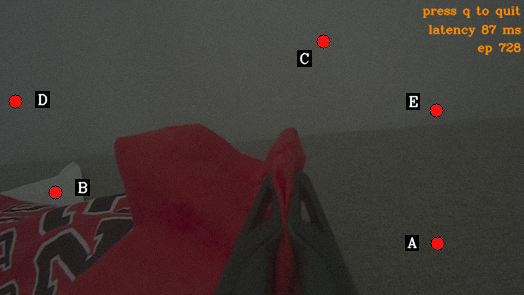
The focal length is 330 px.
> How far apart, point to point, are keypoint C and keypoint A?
Around 36.0cm
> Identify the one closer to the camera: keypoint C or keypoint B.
Keypoint B
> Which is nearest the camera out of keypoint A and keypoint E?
Keypoint A
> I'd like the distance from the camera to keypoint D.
Around 62.1cm
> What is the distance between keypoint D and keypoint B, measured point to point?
Around 35.6cm
